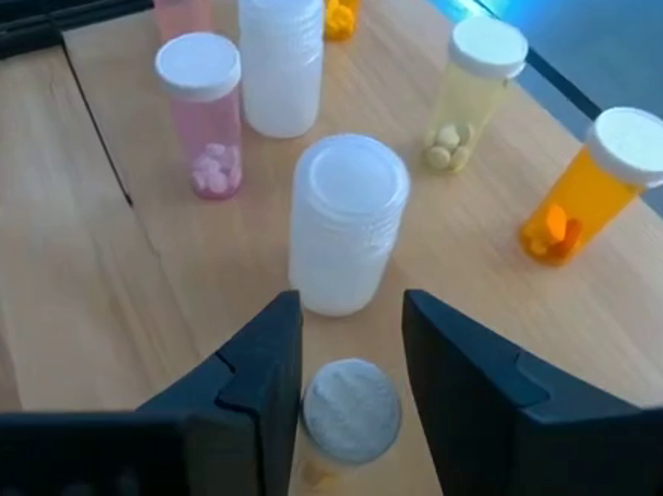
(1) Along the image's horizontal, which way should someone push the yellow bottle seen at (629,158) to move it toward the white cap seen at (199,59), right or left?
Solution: left
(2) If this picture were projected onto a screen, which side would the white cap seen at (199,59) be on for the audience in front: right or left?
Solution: left
